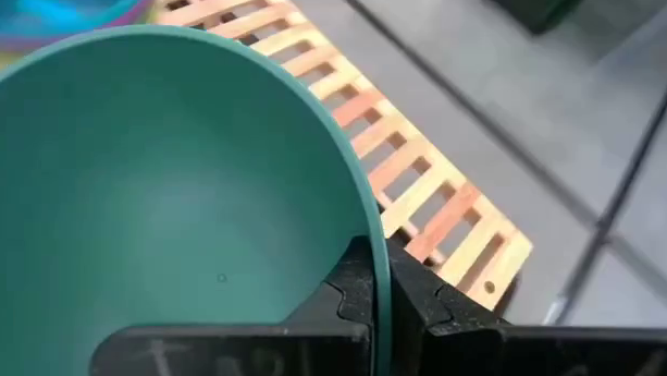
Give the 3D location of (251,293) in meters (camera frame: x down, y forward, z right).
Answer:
(0.044, 0.147, -0.034)

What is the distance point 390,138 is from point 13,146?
0.224 meters

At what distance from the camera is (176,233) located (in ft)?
0.496

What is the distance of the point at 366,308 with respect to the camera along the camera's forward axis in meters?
0.064

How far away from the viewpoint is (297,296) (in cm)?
14.1

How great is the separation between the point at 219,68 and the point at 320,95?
0.538 ft

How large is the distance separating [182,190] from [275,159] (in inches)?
1.81

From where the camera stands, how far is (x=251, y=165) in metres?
0.141

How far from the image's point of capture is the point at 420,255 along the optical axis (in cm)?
23.5

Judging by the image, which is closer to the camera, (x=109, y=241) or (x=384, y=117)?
(x=109, y=241)

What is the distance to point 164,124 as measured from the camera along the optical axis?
137mm

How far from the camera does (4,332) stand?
12.5 centimetres

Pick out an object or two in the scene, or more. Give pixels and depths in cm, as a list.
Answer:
- shelf slats (424, 180): 26.2 cm

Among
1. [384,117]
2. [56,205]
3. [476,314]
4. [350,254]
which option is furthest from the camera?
[384,117]

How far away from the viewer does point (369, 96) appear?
28.6 centimetres

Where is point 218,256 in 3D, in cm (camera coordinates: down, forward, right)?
(2.9, 15.1, -4.9)

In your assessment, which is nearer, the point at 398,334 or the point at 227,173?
the point at 398,334

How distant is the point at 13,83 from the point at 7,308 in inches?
3.12
